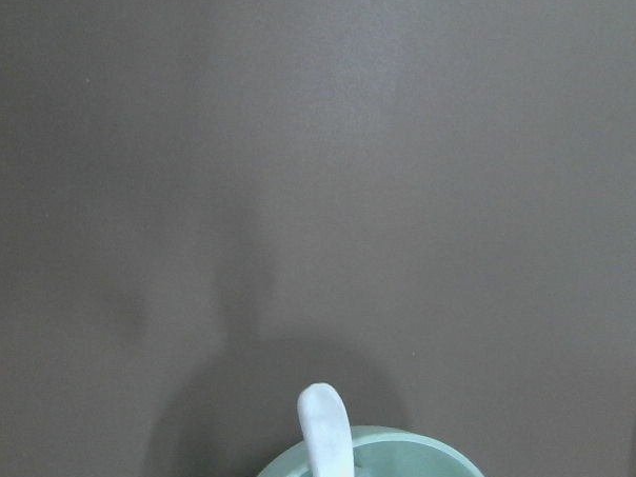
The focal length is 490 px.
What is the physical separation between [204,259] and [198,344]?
1.53 inches

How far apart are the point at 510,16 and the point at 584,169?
0.105 metres

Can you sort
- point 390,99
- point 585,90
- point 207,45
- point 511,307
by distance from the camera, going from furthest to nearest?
point 585,90 → point 511,307 → point 390,99 → point 207,45

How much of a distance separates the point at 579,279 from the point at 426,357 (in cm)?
11.9

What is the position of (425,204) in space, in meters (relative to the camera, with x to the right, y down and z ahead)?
(0.059, -0.018, 0.267)

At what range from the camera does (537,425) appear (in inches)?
11.47

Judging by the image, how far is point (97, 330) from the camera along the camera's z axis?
20.8cm

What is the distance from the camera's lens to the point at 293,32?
24.2 centimetres

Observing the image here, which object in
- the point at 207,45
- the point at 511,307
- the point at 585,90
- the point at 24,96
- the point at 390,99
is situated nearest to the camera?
the point at 24,96

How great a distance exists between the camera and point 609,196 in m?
0.316

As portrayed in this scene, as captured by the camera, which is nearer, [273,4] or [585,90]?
[273,4]

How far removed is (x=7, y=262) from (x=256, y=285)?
0.338 ft

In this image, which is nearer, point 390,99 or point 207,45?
point 207,45

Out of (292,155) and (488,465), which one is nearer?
(292,155)

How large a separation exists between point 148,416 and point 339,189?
0.454 feet

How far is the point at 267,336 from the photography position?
23.4 cm

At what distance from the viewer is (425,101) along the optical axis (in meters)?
0.268

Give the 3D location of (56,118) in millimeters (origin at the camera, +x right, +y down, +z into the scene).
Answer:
(-109, -50, 205)

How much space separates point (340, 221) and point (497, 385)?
0.135m

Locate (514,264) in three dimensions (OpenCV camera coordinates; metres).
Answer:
(0.115, 0.015, 0.287)

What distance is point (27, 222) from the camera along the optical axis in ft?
0.657

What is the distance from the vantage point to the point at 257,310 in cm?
23.3

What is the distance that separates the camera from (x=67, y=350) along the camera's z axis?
20.4cm
